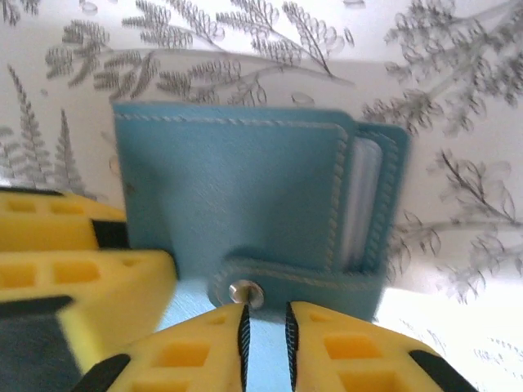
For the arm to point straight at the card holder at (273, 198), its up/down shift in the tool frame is 36 mm up.
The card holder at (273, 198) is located 36 mm from the end effector's fingertips.
